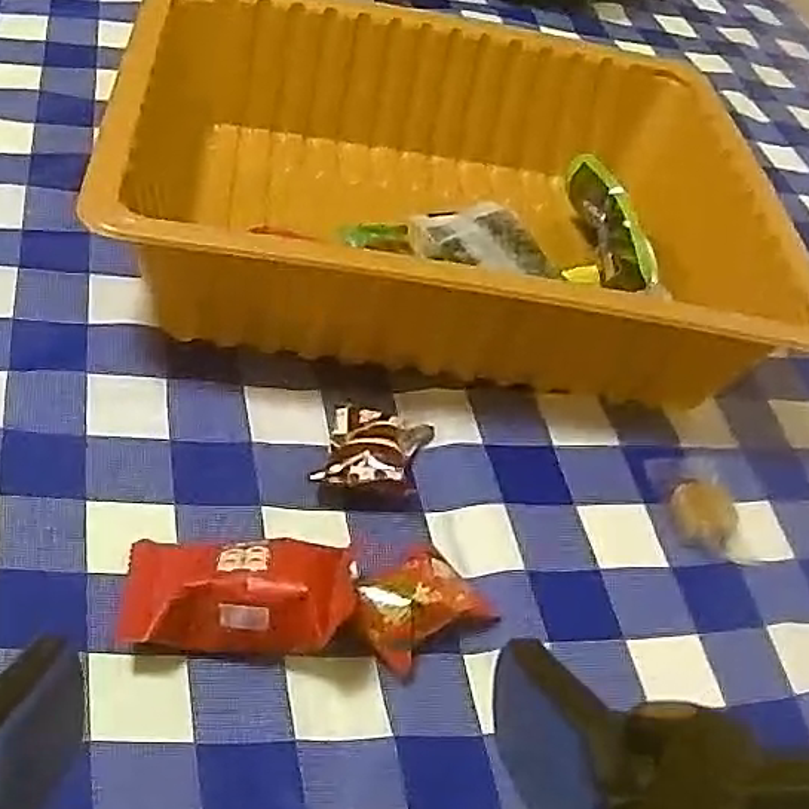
If the gripper drifted off the brown wrapped candy at (371, 450) and ended up over the red foil snack packet at (238, 595), which way did it drift, left or right? -> left
If the red foil snack packet at (238, 595) were moved to the other side of the brown wrapped candy at (371, 450), which way would it travel in the picture, right or left? -> right
